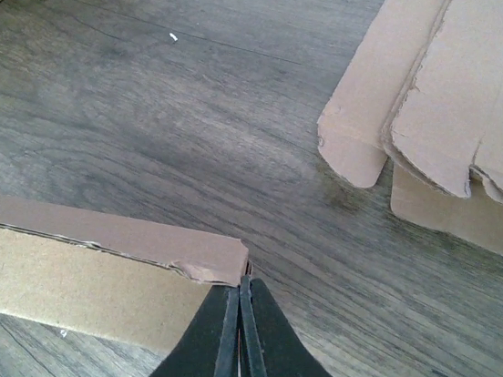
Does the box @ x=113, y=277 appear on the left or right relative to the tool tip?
It's left for the box @ x=113, y=277.
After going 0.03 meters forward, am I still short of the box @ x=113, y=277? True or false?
False
